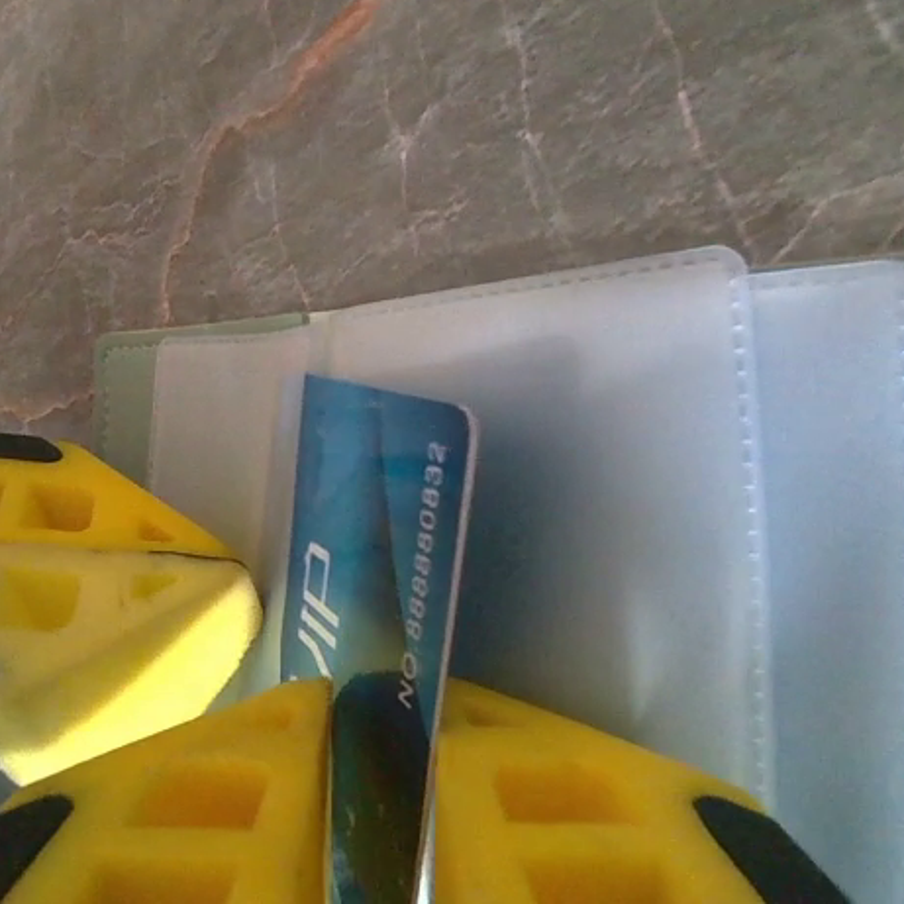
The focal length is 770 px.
Query: Quick one: fingertip distance to the blue card at pixel (x=383, y=473)? Measure in cm.
Result: 3.2 centimeters
